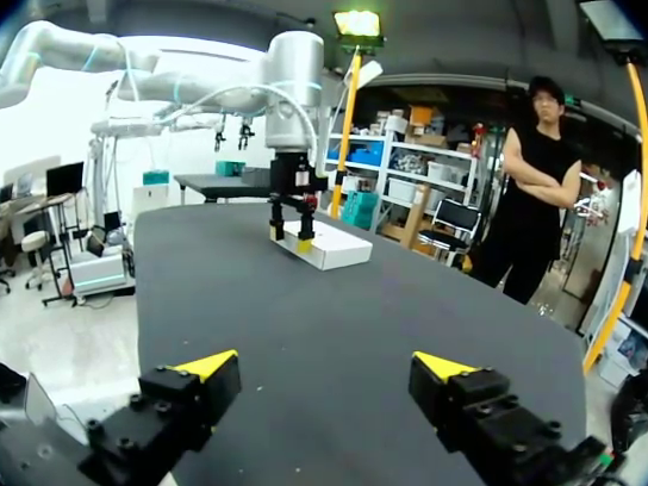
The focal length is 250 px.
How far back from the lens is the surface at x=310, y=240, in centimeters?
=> It's 47.1 cm away.
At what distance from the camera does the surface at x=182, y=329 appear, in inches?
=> 10.0 in, roughly.
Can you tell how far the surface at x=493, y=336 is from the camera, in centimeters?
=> Estimated at 32.7 cm.
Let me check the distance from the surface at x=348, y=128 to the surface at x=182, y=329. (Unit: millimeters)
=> Roughly 1234 mm.
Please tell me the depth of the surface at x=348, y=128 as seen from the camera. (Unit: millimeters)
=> It's about 1217 mm away.
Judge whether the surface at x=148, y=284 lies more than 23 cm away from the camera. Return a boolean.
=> true
